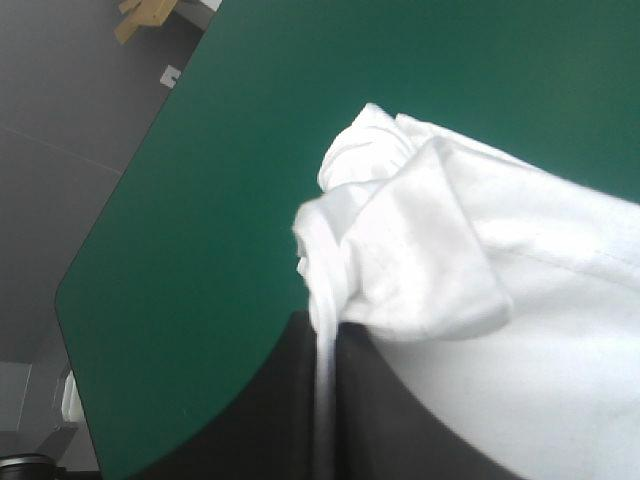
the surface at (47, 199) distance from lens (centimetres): 216.5
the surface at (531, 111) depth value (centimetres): 32.0
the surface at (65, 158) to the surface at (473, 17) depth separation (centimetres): 170.3
